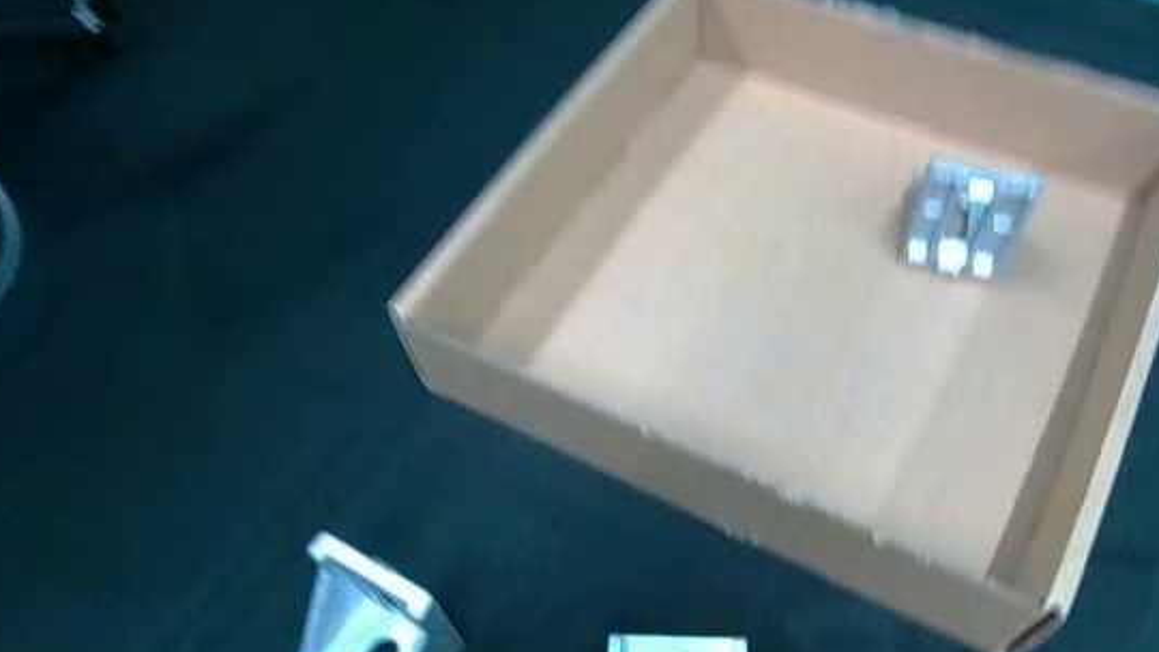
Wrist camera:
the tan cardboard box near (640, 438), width 203 mm
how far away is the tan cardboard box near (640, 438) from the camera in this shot 235 mm
